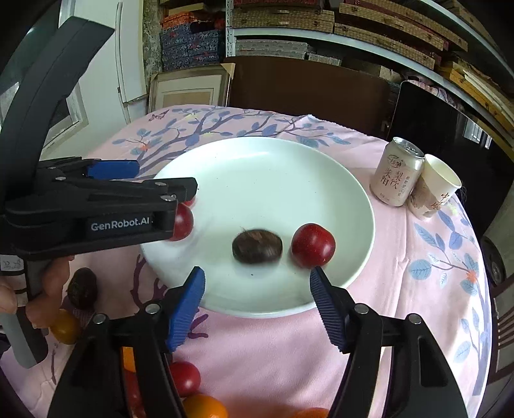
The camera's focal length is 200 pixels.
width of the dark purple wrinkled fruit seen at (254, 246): 3 cm
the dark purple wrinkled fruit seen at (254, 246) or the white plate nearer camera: the dark purple wrinkled fruit
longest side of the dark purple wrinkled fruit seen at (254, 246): 4 cm
